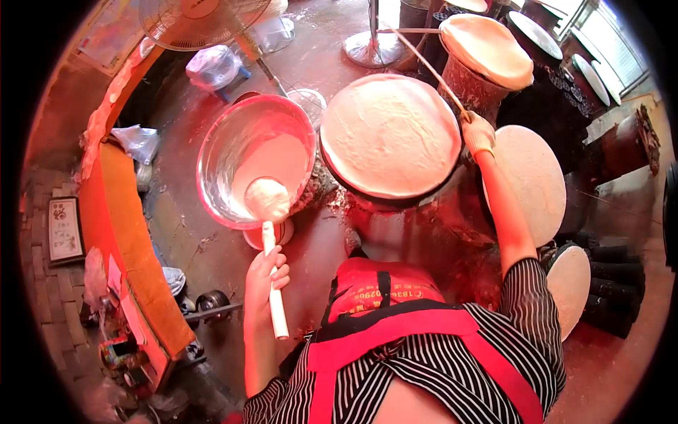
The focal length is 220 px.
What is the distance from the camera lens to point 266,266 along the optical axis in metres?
0.327

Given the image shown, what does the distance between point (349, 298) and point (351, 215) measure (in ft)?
2.948

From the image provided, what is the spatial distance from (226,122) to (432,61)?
3.797 ft

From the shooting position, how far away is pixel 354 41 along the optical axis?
1.442m

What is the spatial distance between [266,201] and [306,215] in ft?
3.230

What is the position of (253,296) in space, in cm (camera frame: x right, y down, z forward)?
(-15.5, 12.3, 30.0)

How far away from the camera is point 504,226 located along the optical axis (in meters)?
0.326

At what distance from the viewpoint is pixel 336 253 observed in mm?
1395

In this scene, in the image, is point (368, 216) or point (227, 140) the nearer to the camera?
point (227, 140)

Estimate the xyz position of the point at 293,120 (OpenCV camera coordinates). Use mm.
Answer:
(-226, -377, 760)

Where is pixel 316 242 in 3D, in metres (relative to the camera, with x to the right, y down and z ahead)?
(-0.232, 0.164, 1.404)

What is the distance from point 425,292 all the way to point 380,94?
1.775ft

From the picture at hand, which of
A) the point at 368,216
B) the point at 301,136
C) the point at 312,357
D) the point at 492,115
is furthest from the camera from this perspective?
the point at 368,216

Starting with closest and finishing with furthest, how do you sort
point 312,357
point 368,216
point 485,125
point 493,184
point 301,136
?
point 312,357
point 493,184
point 485,125
point 301,136
point 368,216

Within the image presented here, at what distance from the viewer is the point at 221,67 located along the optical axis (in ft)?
3.933

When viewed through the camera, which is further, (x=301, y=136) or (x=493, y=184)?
(x=301, y=136)

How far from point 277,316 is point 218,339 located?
6.203 ft

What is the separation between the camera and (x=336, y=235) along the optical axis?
1389 millimetres

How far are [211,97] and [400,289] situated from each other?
7.514ft

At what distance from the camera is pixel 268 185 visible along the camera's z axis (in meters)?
0.434

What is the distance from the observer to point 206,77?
1205 millimetres

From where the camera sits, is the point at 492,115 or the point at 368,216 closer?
the point at 492,115

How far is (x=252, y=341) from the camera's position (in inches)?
11.10
